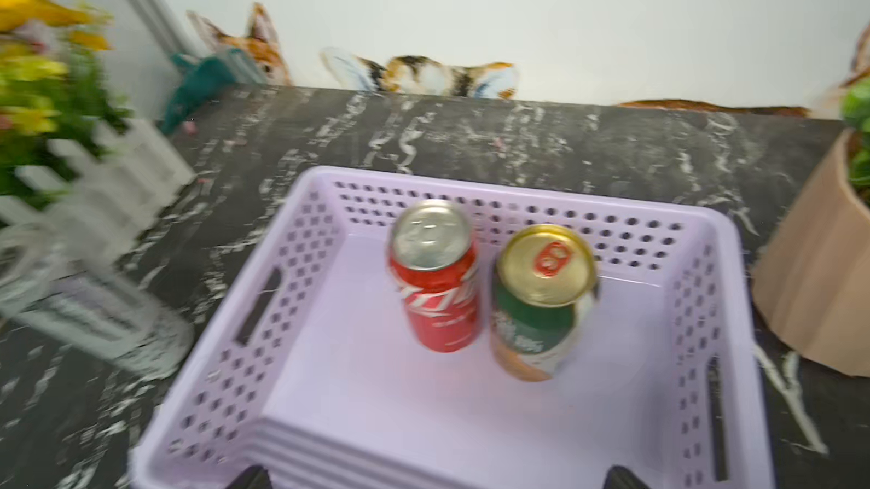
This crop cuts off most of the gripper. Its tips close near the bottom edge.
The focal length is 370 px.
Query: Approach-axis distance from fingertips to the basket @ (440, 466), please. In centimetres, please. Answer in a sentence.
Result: The approach depth from the fingertips to the basket @ (440, 466) is about 12.3 centimetres.
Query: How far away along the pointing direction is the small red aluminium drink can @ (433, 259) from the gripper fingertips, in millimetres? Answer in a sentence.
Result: The remaining forward travel before the fingers are even with the small red aluminium drink can @ (433, 259) is 149 millimetres.
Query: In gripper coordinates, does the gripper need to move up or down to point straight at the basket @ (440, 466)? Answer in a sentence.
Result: In the gripper's frame, the vertical direction toward the basket @ (440, 466) is down.
